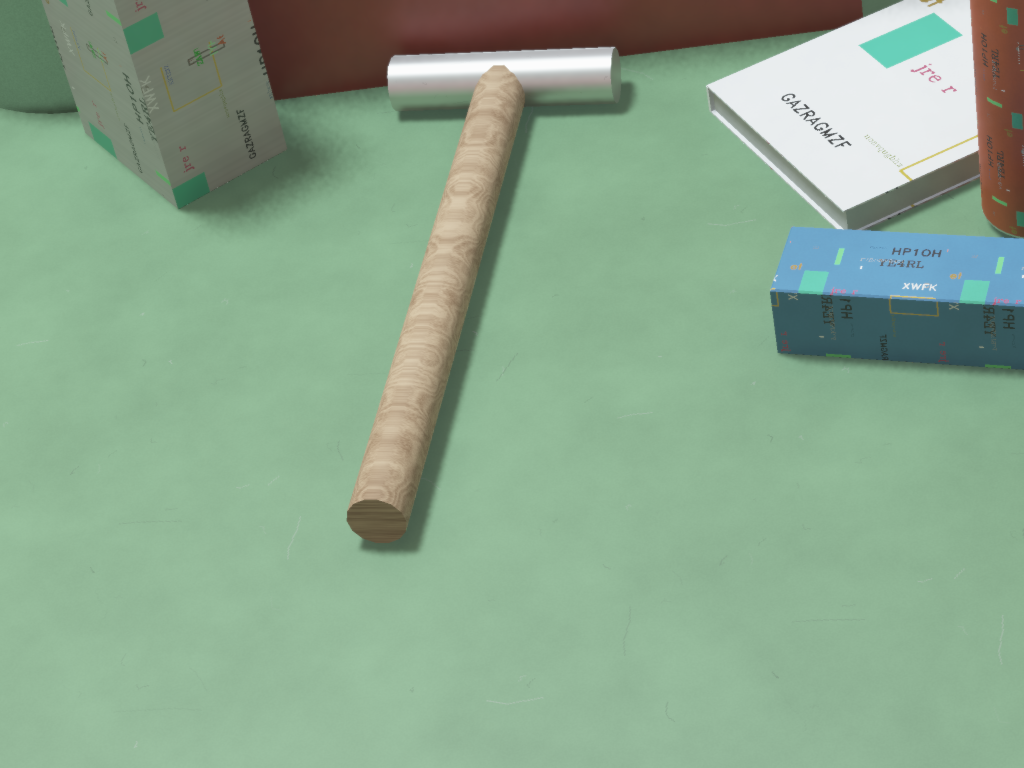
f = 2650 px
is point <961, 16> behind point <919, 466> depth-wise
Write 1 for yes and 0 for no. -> 1
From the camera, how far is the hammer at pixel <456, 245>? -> The hammer at pixel <456, 245> sits about 117.1cm away.
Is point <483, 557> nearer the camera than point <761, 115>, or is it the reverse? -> Point <483, 557> is the nearer one.
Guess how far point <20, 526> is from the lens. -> It's roughly 111.4cm from the lens.
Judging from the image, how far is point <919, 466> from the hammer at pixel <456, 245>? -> About 24.0cm apart.
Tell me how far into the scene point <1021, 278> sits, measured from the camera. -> About 107.5cm from the camera.
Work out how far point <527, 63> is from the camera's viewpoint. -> 126.8cm from the camera.
